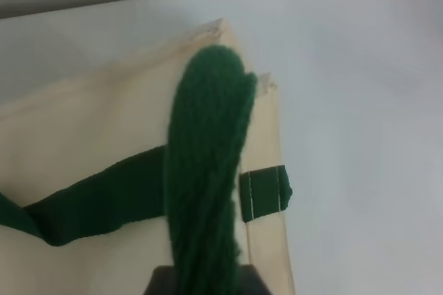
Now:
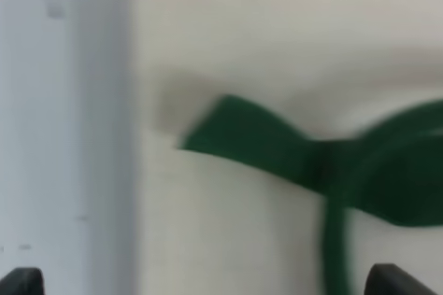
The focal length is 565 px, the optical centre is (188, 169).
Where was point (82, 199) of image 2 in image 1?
out of view
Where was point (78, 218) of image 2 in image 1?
out of view
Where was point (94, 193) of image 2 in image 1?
out of view
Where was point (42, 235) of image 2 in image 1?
out of view
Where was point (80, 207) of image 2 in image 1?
out of view
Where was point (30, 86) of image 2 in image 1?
out of view
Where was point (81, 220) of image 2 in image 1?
out of view
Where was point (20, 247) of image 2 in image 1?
out of view
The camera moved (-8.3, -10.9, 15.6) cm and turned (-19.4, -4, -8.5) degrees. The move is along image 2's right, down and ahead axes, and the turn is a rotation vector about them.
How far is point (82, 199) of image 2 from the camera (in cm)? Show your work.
In image 1: out of view, so can't triangulate
Estimated depth: about 26.3 cm
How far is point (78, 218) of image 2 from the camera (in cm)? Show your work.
In image 1: out of view, so can't triangulate
Estimated depth: about 26.4 cm
